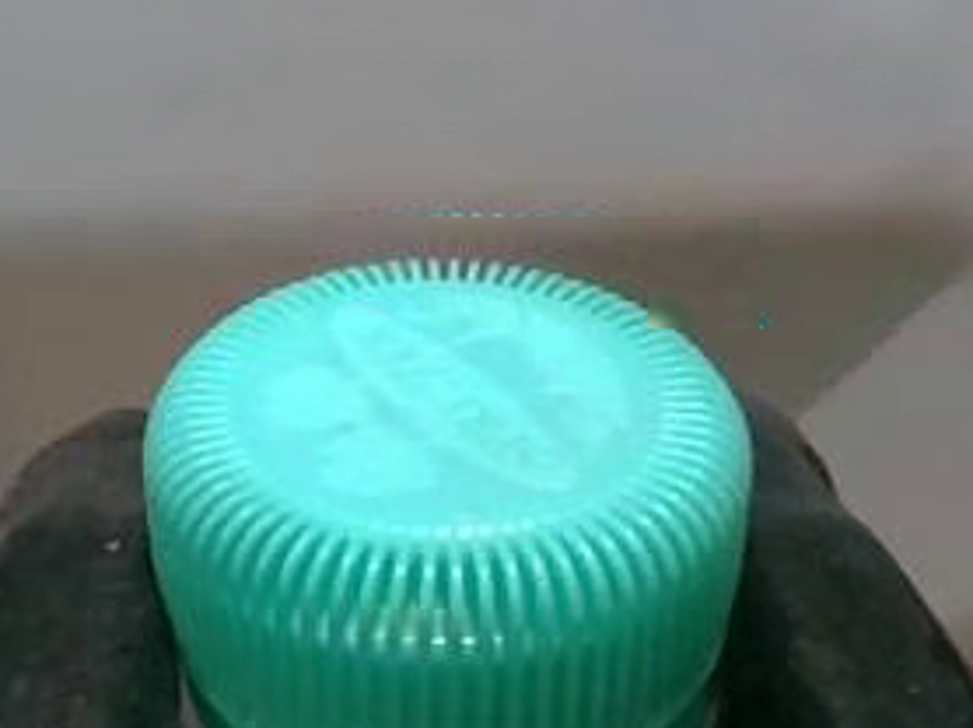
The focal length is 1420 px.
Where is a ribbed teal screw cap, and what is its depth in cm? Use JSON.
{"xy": [446, 488], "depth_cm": 6.7}
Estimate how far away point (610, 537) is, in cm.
6.5
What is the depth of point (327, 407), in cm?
7.3
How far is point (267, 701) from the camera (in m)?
0.07
